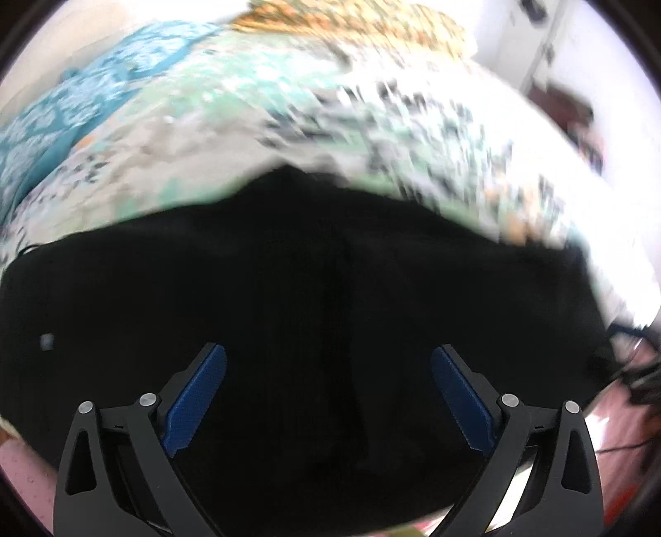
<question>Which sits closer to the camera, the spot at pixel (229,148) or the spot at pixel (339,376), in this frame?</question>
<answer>the spot at pixel (339,376)</answer>
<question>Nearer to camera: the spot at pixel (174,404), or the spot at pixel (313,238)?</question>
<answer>the spot at pixel (174,404)</answer>
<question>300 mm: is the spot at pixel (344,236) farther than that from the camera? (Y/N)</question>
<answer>N</answer>
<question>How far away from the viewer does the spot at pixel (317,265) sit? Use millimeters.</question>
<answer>180 mm</answer>
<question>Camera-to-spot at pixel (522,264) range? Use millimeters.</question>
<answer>201 mm</answer>
